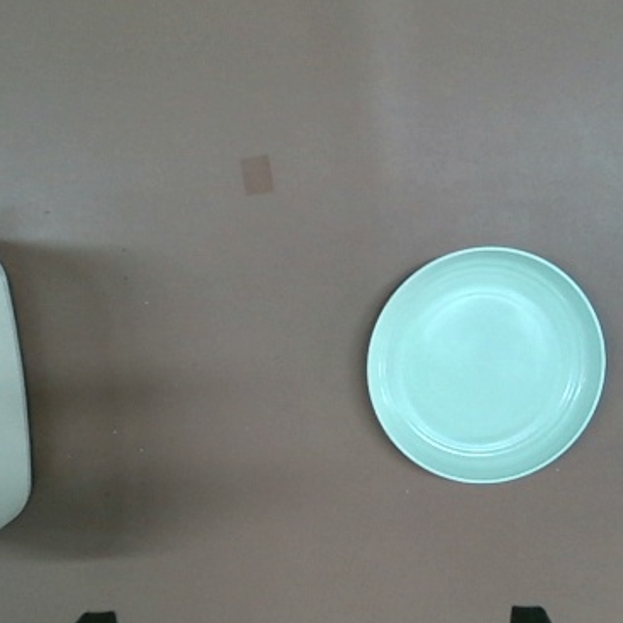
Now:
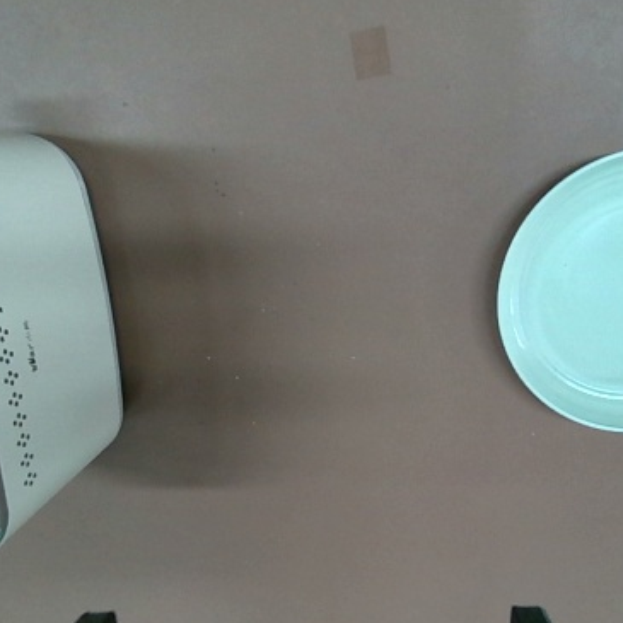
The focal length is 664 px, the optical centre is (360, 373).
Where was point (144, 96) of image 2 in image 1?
[64, 205]
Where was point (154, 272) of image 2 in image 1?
[67, 355]
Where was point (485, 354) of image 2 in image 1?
[362, 421]
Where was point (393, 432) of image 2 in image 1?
[284, 495]
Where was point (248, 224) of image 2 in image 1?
[153, 312]
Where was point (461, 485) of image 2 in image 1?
[347, 542]
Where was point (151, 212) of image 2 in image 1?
[66, 302]
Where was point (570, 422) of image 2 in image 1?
[437, 477]
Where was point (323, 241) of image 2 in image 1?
[219, 326]
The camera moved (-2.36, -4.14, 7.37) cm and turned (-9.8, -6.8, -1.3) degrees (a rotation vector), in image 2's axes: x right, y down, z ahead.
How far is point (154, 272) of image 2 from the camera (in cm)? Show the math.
Same point in image 1: (67, 355)
Lens distortion: small
Corrected for the turn = (67, 355) rotated by (9.8, 6.8, 1.3) degrees = (154, 237)
Disparity in y = 237 - 272 = -35 px
Pixels from centre = 237 - 373 = -136 px
Depth = (focal length × move down - pixels from centre × move ahead) / disparity = (664 × (-4.14) - (-136) × 7.37) / (-35) = (-2748.96 - (-1002.32)) / (-35) = -1746.64 / (-35) = 49.9 cm
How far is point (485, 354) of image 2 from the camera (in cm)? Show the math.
Same point in image 1: (362, 421)
Lens distortion: small
Corrected for the turn = (362, 421) rotated by (9.8, 6.8, 1.3) degrees = (442, 308)
Disparity in y = 308 - 354 = -46 px
Pixels from centre = 308 - 373 = -65 px
Depth = (focal length × move down - pixels from centre × move ahead) / disparity = (664 × (-4.14) - (-65) × 7.37) / (-46) = (-2748.96 - (-479.05)) / (-46) = -2269.91 / (-46) = 49.3 cm
